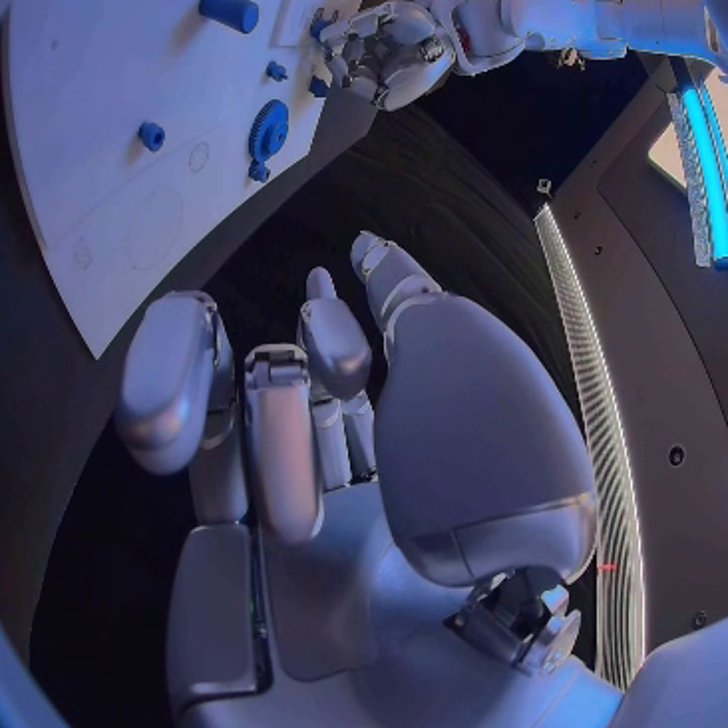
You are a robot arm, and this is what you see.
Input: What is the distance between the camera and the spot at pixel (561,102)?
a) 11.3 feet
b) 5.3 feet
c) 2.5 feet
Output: b
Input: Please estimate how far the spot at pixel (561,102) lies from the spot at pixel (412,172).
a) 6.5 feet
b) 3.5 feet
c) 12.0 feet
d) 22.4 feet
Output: a
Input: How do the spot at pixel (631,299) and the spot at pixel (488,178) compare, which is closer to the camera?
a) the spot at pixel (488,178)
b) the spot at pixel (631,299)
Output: b
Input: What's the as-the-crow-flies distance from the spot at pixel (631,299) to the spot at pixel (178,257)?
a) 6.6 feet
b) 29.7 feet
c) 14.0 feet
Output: a
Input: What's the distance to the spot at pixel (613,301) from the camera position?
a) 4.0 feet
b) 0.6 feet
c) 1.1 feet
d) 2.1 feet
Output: a
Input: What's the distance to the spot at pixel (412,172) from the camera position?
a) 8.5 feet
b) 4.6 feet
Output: b
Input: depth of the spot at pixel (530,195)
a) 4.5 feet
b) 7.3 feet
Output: b
